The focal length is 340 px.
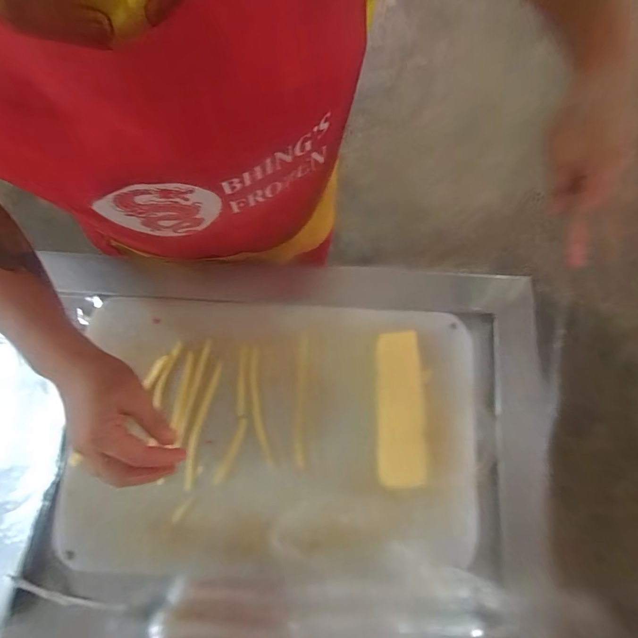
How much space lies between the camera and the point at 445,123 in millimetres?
1402

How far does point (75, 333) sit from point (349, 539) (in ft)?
1.110

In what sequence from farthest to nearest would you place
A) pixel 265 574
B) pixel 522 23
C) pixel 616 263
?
pixel 522 23 → pixel 616 263 → pixel 265 574

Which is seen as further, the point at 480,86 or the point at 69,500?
the point at 480,86

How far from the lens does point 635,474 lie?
1.026 m

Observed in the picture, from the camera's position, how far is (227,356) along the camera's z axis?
39.1 cm

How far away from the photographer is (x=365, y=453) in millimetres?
369

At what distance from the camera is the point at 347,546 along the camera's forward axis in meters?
0.357

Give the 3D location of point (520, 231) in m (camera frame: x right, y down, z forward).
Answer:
(0.769, -0.334, 1.286)

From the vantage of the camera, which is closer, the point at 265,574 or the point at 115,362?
the point at 115,362

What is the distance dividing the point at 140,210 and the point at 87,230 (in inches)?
11.13

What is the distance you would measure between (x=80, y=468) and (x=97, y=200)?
302 mm

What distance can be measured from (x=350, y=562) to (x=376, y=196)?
50.21 inches

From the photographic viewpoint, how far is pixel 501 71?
1.334 m

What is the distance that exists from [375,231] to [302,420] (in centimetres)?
109.2

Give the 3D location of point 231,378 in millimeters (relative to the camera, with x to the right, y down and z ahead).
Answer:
(-100, 68, 387)

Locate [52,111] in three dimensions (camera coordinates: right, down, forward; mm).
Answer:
(-133, -103, 168)

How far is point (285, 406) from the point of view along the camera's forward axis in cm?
38.3

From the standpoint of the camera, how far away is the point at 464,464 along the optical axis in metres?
0.373

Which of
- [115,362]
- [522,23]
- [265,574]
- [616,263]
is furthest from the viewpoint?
[522,23]

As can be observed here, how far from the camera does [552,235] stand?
4.010ft

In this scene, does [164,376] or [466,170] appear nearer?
[164,376]

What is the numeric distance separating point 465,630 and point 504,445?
181 mm
